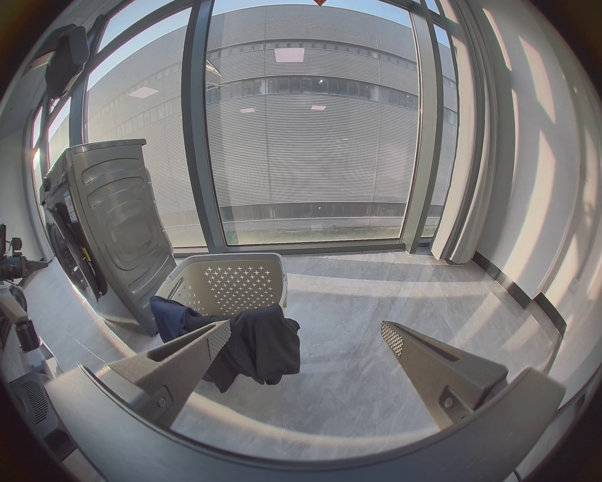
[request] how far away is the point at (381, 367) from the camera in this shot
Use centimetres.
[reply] 48 centimetres
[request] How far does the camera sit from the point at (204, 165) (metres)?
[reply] 0.86 metres
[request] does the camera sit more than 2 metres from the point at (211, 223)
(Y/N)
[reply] N
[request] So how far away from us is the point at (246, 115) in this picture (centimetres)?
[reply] 80 centimetres
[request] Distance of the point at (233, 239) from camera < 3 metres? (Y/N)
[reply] Y
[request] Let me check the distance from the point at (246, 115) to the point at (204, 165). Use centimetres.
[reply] 39 centimetres
